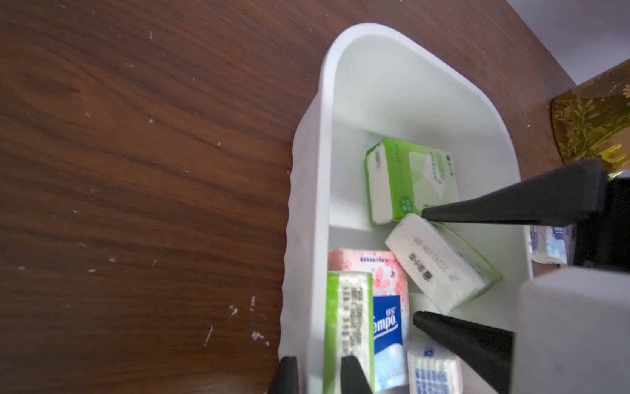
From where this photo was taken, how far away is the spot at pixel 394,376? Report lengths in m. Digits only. 0.132
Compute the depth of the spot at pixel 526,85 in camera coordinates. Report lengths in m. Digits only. 0.386
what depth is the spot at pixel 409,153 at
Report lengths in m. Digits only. 0.173
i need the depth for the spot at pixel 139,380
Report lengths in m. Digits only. 0.110
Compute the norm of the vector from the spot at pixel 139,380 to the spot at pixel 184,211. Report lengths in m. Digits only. 0.073
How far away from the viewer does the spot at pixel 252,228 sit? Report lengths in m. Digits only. 0.149
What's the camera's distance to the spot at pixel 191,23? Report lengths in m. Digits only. 0.159
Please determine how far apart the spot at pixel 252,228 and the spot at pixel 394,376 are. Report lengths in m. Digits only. 0.111
